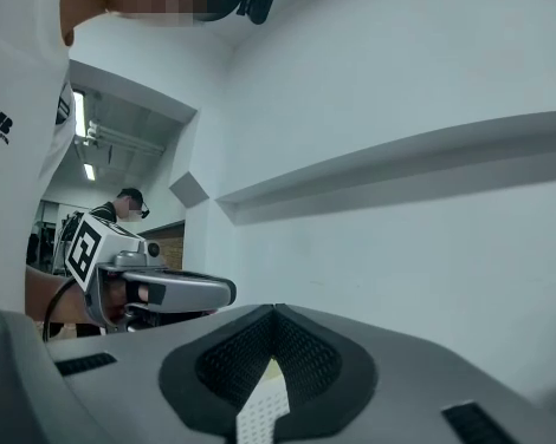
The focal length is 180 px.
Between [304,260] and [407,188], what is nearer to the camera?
[407,188]

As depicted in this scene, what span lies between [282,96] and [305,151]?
45.4cm

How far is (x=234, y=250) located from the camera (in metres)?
1.176

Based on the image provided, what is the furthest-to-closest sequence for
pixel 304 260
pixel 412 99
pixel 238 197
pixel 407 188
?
pixel 238 197 > pixel 304 260 > pixel 407 188 > pixel 412 99

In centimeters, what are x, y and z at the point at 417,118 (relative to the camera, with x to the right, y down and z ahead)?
(44.5, -33.2, 44.3)

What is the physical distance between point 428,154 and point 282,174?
1.899 ft

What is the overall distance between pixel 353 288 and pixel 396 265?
0.193 m

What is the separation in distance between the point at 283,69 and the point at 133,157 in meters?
4.233

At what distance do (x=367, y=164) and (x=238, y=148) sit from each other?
30.16 inches

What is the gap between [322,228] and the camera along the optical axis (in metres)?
0.797

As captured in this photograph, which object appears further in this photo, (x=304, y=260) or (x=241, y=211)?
(x=241, y=211)

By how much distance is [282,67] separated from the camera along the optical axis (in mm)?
934

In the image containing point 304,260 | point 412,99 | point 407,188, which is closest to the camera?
point 412,99

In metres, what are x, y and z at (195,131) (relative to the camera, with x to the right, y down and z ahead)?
(-0.570, -0.626, 1.105)

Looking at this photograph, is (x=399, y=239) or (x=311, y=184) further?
(x=311, y=184)

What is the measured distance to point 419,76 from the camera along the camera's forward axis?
439mm

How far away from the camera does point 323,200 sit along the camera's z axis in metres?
0.812

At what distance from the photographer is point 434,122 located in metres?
0.404

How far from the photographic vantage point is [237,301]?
110.0 centimetres

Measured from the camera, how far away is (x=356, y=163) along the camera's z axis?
2.108 ft

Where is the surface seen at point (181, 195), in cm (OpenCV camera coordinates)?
(-73.8, -20.3, 127.5)

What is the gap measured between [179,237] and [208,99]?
1566 millimetres

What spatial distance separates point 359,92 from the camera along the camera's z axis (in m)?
0.593
